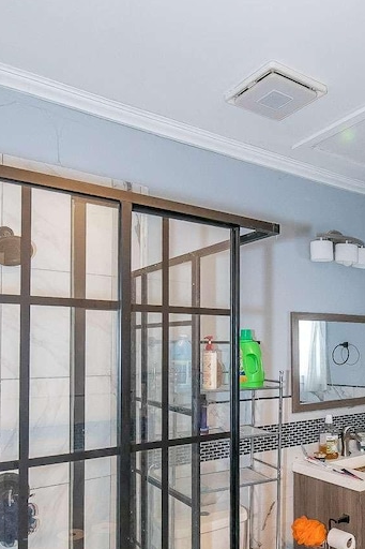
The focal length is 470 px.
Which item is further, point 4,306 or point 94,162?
point 94,162

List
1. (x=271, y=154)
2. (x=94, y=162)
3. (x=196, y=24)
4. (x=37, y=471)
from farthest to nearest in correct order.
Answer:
1. (x=271, y=154)
2. (x=94, y=162)
3. (x=196, y=24)
4. (x=37, y=471)

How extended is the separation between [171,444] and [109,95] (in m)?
1.43

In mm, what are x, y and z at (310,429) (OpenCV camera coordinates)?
(759, 916, 2606)

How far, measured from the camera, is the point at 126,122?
216 cm

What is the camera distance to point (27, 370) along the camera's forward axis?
3.97 ft

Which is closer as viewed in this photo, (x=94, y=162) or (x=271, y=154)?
(x=94, y=162)

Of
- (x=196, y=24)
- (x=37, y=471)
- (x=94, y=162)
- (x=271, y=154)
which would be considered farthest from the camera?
(x=271, y=154)

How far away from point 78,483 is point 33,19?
1407mm

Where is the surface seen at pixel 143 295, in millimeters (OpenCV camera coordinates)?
(-110, 69, 1400)

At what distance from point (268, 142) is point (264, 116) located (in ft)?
0.98

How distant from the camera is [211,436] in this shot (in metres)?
1.46

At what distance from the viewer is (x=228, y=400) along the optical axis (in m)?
1.50

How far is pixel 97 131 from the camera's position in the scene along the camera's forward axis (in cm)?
211

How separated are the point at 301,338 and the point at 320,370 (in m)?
0.25

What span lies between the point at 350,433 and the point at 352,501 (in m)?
0.59

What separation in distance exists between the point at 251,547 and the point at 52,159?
2.07m

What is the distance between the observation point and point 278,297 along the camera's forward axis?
258cm

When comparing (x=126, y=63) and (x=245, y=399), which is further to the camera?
(x=245, y=399)

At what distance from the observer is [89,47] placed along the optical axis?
1.76m

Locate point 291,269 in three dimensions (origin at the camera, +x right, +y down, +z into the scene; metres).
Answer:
(0.63, -0.02, 2.66)

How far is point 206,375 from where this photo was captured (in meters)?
1.47

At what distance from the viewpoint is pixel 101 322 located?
133 cm
